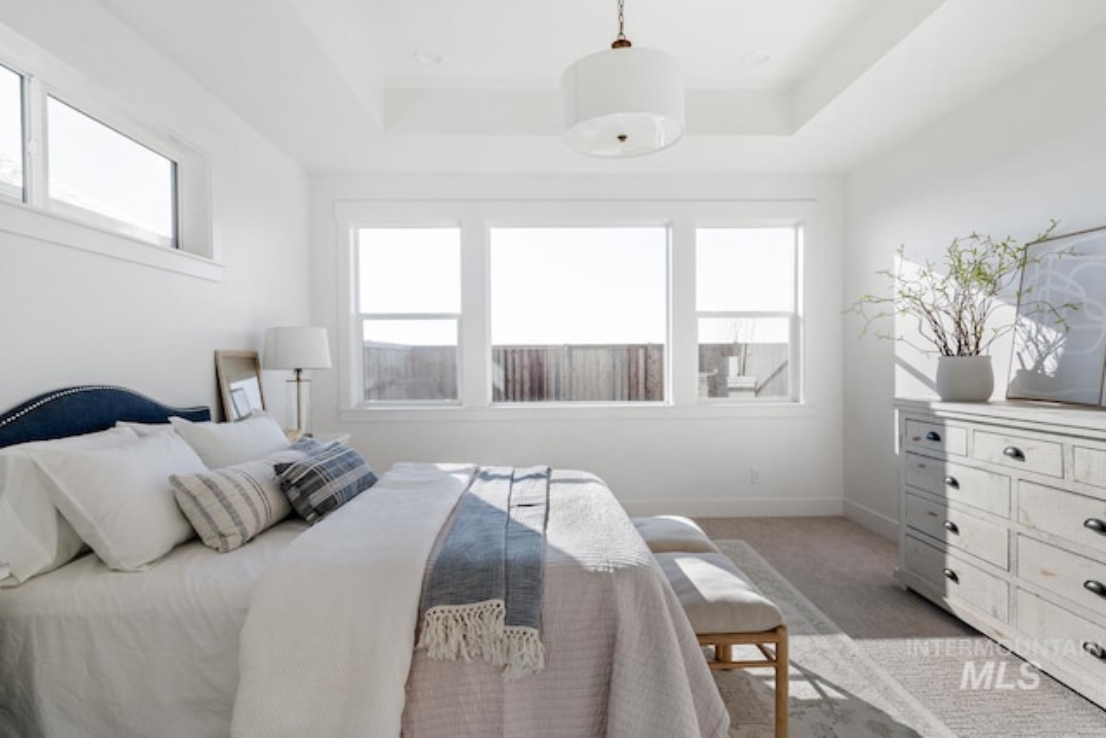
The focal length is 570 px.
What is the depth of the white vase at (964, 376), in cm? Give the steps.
Edges: (935, 379), (994, 379)
Actual size ≈ 28.3 cm
Size in the image = 994 − 935 = 59 px
Distance = focal length × actual size / size in the image = 570 × 28.3 / 59 = 273.4 cm
